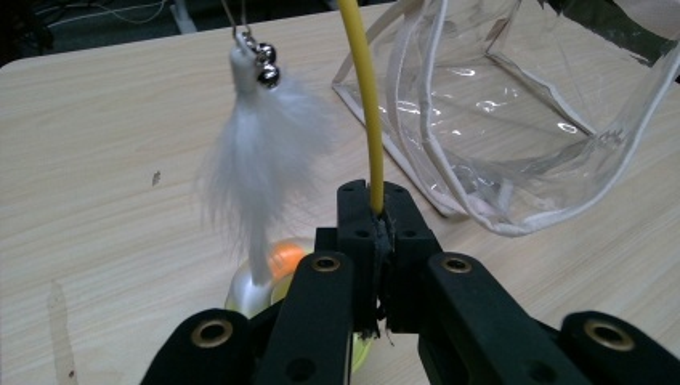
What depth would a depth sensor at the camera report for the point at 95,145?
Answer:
Roughly 312 millimeters.
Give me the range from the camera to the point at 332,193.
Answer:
Roughly 313 millimeters.
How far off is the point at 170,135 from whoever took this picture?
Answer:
Roughly 330 millimeters.
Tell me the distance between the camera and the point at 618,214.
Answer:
Roughly 339 millimeters.
